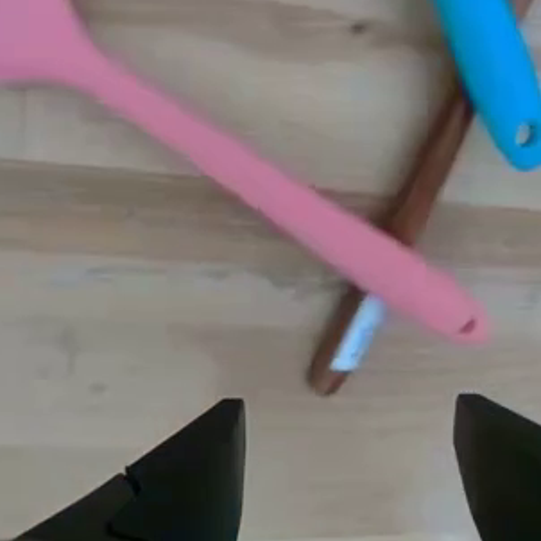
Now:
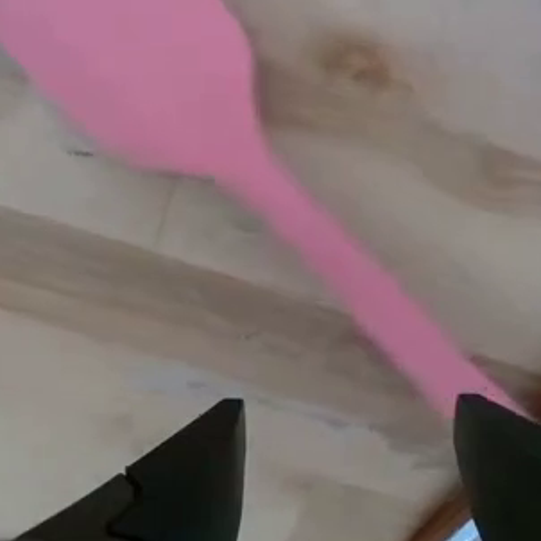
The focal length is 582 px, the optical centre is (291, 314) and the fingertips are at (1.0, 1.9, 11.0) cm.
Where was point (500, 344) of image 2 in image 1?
[337, 175]
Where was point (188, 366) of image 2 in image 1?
[85, 255]
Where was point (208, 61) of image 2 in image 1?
out of view
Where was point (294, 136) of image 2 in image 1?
[110, 29]
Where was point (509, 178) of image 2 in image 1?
[302, 30]
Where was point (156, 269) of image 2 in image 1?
[29, 175]
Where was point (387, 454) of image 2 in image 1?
[271, 291]
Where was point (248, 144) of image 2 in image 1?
[76, 43]
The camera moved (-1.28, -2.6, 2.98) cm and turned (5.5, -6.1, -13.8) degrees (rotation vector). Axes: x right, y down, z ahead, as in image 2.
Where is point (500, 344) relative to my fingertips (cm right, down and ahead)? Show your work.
Match in image 1: (337, 175)
Lens distortion: small
Corrected for the turn = (337, 175) rotated by (-5.5, 6.1, 13.8) degrees = (424, 253)
Parallax in y = 253 - 344 = -91 px
Pixels from centre = 253 - 314 = -61 px
Depth = (focal length * move down - pixels from centre * move ahead) / parallax = (582 * (-2.6) - (-61) * 2.98) / (-91) = (-1513.2 - (-181.78)) / (-91) = -1331.42 / (-91) = 14.6 cm
Right of the camera = (x - centre x) * depth / focal length = (500 - 291) * 14.6 / 582 = 5.2 cm
Down from the camera = (y - centre y) * depth / focal length = (344 - 314) * 14.6 / 582 = 0.8 cm
From the fingertips = (right, down, depth) - fingertips = (5.2, 0.8, 14.6) - (1.0, 1.9, 11.0) = (4.2, -1.1, 3.6) cm
Between the fingers? no
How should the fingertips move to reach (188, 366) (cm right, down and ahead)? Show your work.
Match in image 1: (85, 255)
Lens distortion: small
Corrected for the turn = (85, 255) rotated by (-5.5, 6.1, 13.8) degrees = (166, 273)
Parallax in y = 273 - 366 = -93 px
Pixels from centre = 273 - 314 = -41 px
Depth = (focal length * move down - pixels from centre * move ahead) / parallax = (582 * (-2.6) - (-41) * 2.98) / (-93) = (-1513.2 - (-122.18)) / (-93) = -1391.02 / (-93) = 15.0 cm
Right of the camera = (x - centre x) * depth / focal length = (188 - 291) * 15.0 / 582 = -2.7 cm
Down from the camera = (y - centre y) * depth / focal length = (366 - 314) * 15.0 / 582 = 1.3 cm
From the fingertips = (right, down, depth) - fingertips = (-2.7, 1.3, 15.0) - (1.0, 1.9, 11.0) = (-3.7, -0.6, 4.0) cm
Between the fingers? no
